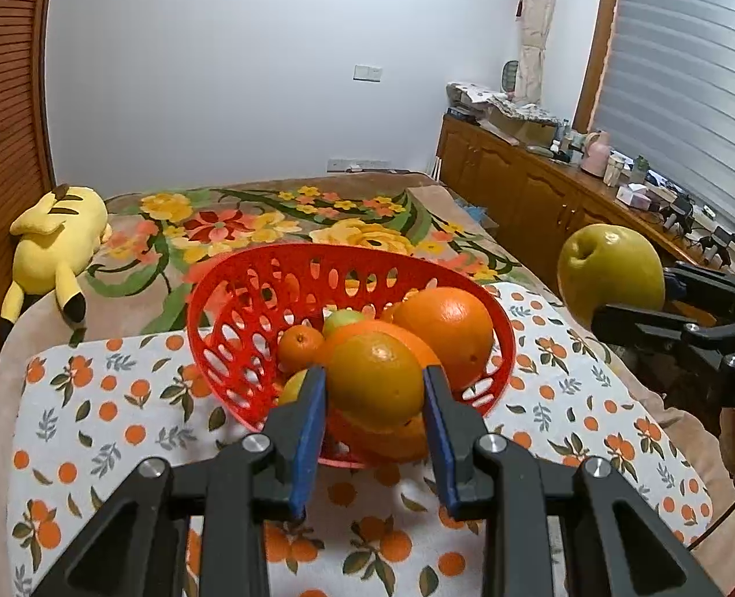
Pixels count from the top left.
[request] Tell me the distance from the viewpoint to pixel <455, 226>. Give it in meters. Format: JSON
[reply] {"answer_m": 1.26}
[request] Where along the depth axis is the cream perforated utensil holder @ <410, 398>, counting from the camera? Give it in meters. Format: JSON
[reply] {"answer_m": null}
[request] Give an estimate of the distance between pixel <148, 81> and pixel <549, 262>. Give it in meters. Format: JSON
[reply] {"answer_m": 2.29}
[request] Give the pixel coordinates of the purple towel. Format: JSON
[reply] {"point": null}
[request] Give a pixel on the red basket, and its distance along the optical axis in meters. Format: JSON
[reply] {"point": [219, 327], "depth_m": 0.27}
